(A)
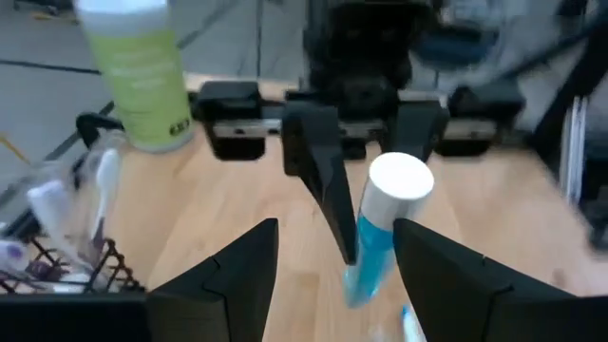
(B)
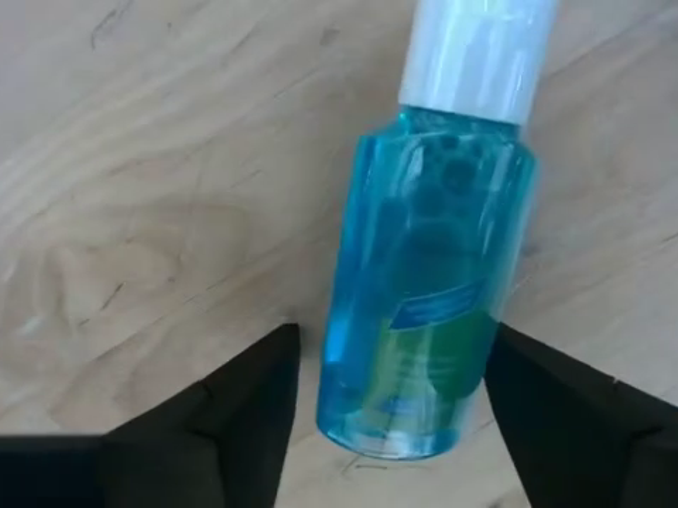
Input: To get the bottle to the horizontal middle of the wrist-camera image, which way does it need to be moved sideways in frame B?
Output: left
